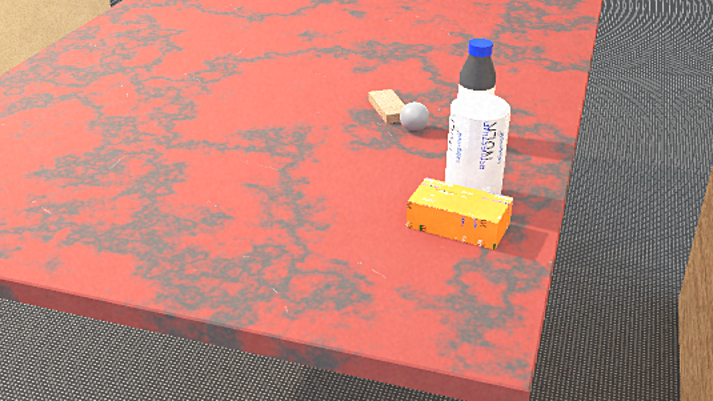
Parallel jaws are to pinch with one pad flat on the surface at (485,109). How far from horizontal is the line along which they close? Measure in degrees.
88
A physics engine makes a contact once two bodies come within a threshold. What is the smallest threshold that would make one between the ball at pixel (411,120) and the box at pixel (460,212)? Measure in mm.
169
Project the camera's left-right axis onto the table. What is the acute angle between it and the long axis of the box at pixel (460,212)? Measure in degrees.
24
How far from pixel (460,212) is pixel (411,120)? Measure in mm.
249
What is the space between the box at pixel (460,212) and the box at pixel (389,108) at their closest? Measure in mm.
210
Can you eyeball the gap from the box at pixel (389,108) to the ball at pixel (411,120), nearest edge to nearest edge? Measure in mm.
8
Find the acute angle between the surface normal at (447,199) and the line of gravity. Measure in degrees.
0
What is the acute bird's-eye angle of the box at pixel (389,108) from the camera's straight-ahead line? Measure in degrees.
18
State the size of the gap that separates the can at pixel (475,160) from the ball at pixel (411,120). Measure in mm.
131
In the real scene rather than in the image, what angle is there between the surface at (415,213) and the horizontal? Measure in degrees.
90
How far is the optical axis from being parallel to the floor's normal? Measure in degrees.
59
